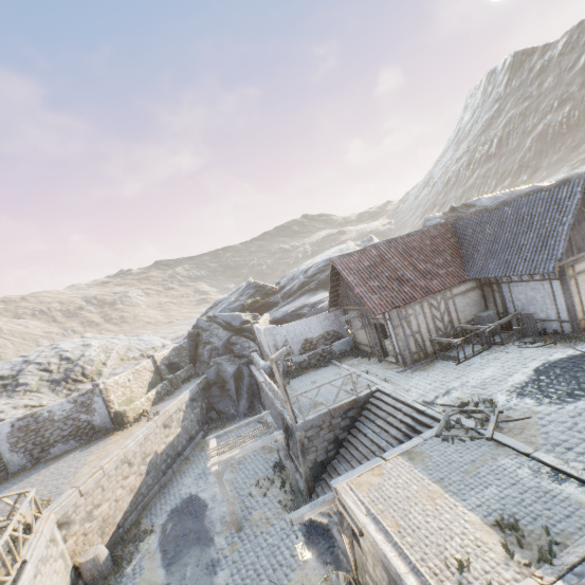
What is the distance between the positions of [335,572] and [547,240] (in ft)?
45.5

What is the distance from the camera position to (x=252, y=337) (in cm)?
2924

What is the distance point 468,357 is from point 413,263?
539 centimetres

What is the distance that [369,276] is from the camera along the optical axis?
55.5 ft

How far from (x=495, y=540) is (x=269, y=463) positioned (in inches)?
530

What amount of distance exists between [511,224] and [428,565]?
1432 cm

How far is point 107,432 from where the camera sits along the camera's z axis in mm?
21255

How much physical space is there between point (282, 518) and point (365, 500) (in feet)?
22.4

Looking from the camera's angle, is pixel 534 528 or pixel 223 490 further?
pixel 223 490

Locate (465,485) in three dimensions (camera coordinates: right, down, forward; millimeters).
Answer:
(4098, 4553, 7640)

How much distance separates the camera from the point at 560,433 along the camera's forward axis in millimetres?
8227

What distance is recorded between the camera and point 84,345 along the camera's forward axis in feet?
106

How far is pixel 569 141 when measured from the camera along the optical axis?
246ft

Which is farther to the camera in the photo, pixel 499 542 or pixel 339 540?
pixel 339 540

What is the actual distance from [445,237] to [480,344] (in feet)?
21.3

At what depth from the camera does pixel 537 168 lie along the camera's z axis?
257 feet

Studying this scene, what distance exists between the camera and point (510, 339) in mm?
14762

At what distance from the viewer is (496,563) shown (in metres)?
5.67

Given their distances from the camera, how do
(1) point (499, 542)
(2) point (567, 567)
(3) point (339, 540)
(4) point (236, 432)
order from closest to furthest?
(2) point (567, 567), (1) point (499, 542), (3) point (339, 540), (4) point (236, 432)

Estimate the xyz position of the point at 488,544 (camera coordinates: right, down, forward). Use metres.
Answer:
(3.70, 4.77, 6.06)

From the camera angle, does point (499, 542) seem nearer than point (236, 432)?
Yes

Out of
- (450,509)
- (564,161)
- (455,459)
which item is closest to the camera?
(450,509)

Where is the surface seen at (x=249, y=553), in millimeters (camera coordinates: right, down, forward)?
(-1577, 9629, 12042)
